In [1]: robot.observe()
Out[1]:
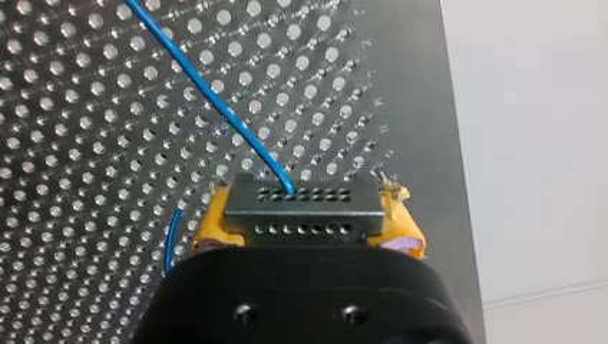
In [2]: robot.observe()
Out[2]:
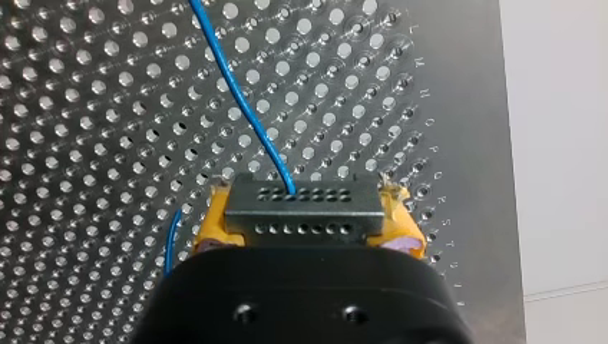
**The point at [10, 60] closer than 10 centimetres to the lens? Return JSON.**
{"result": false}

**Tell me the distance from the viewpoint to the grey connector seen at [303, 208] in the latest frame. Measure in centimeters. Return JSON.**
{"result_cm": 11.5}

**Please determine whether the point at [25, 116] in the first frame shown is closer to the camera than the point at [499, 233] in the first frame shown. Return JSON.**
{"result": true}

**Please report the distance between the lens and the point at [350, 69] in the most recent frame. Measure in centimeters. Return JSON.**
{"result_cm": 30.1}

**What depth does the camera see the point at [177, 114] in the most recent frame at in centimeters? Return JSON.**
{"result_cm": 29.6}

